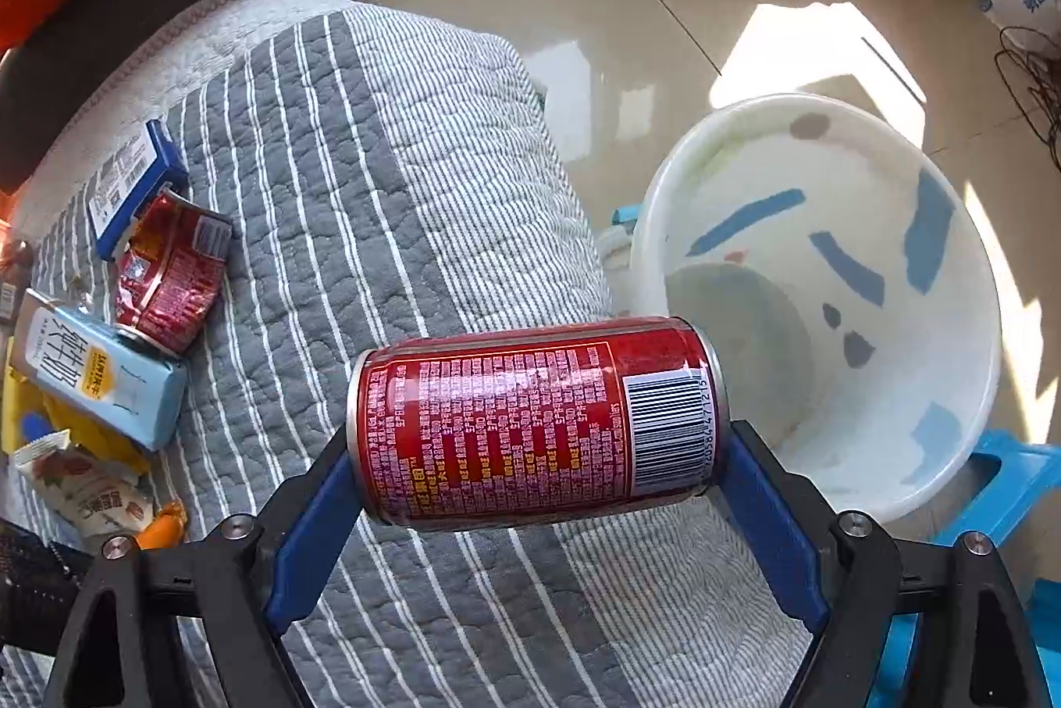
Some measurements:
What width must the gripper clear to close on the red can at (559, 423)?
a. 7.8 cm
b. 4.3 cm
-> b
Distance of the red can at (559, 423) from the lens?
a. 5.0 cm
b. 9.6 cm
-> b
